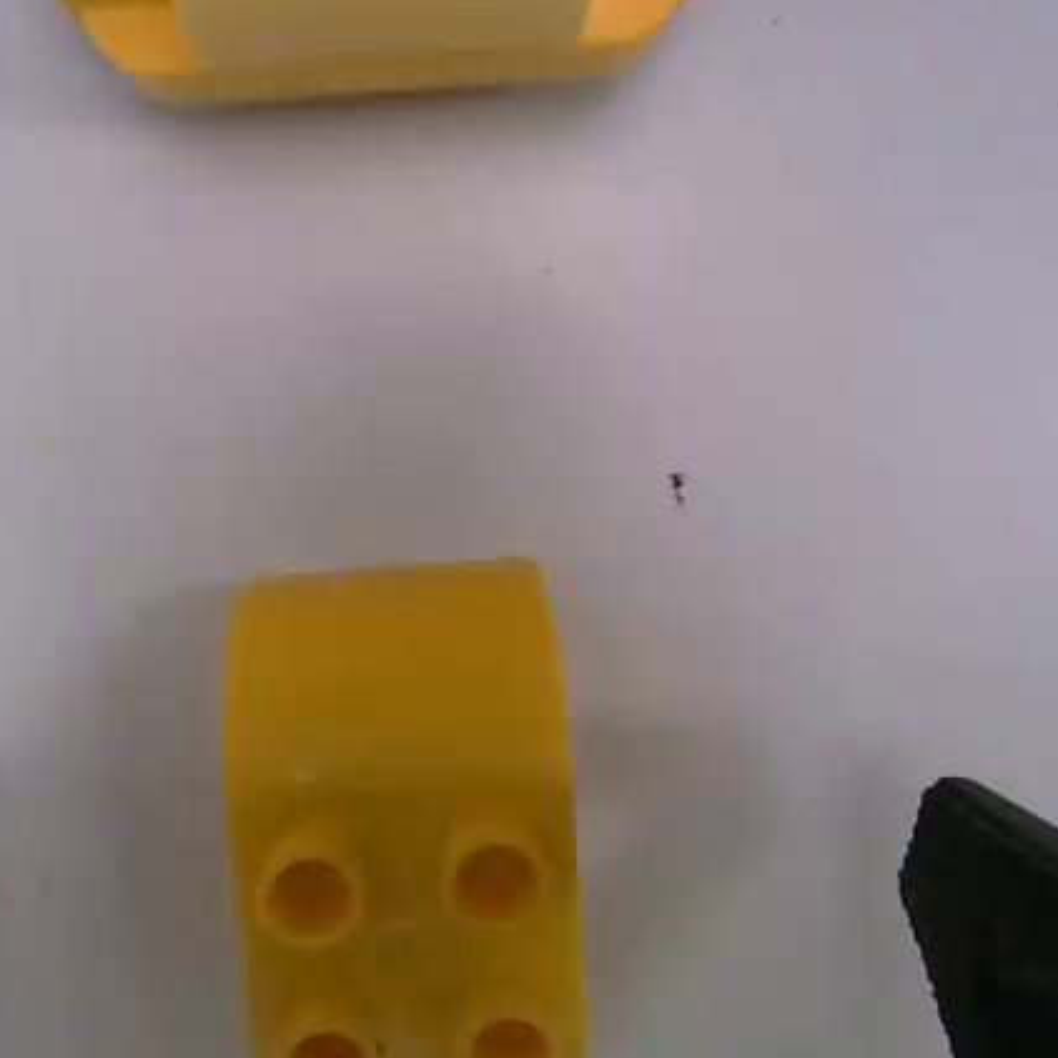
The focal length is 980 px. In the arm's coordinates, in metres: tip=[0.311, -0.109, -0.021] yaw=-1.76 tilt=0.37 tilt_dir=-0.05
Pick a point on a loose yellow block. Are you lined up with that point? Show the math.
Loose yellow block: pixel (402, 775)
Where the gripper would land: (442, 841)
Offset right in the picture ≈ -0.003 m
Offset up in the picture ≈ 0.011 m
Picture right, in the arm's axes = (cos(yaw), sin(yaw)) = (cos(-1.76), sin(-1.76)) = (-0.188, -0.982)
Picture up, in the arm's axes = (-sin(yaw), cos(yaw)) = (0.982, -0.188)
Move = offset right × picture right + offset up × picture up = -0.003 × (-0.188, -0.982) + 0.011 × (0.982, -0.188) = (0.011, 0.001) m
Goal = tip + move = (0.311, -0.109) + (0.011, 0.001) = (0.322, -0.108) m
Distance to move = √(0.011² + 0.001²) = 0.011 m
Lined up (within 0.02 m)? 0.011 < 0.02, so yes
